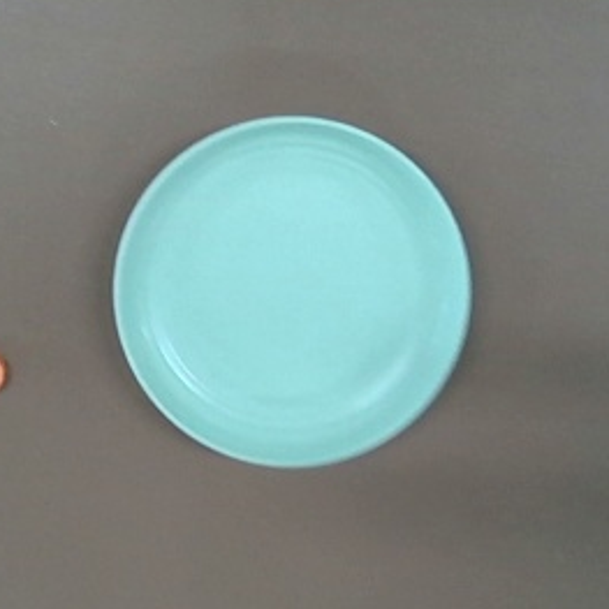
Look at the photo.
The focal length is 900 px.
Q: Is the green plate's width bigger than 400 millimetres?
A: no
